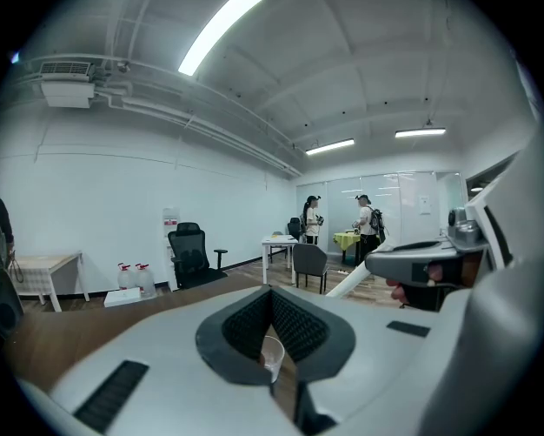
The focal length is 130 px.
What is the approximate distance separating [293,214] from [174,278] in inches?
170.51

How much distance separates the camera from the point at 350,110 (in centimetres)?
255.9

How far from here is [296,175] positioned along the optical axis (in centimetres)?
478.6

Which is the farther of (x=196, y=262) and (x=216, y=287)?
(x=196, y=262)

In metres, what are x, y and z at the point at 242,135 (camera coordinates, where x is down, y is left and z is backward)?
(-2.165, 0.776, -3.070)

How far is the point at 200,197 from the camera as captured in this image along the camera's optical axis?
97.76 inches

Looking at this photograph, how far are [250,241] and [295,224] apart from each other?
1.63 metres

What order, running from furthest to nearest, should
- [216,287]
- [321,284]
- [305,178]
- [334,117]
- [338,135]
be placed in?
[305,178], [338,135], [334,117], [321,284], [216,287]

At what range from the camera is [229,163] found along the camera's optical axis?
9.992 ft

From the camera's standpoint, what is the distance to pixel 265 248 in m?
2.23

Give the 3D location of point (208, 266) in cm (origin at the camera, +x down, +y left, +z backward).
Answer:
(74.0, 96.9, -180.8)

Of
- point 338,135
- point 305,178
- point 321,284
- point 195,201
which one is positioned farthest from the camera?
point 305,178

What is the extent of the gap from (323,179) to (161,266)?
16.265ft

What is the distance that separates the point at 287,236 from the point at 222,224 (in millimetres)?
1481

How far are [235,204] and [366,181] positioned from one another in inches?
151.54

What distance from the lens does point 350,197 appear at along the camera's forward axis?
3728mm

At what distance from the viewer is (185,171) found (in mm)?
2247

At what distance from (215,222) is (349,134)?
468.8cm

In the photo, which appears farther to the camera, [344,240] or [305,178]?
[305,178]

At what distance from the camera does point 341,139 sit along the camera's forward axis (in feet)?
12.41

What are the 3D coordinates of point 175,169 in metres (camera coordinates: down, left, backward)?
(-0.939, 1.827, -2.097)

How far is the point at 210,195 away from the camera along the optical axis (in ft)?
8.73

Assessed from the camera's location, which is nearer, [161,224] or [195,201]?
[161,224]
